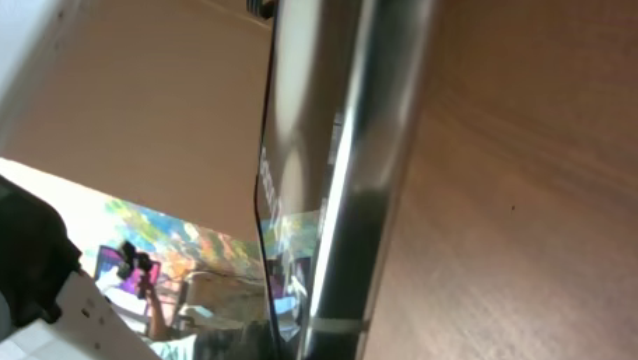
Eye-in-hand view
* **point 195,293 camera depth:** 95.9 inches
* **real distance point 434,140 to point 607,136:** 8.5 inches
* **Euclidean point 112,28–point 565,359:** 31.0 inches
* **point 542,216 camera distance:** 13.3 inches
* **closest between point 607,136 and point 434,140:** point 607,136
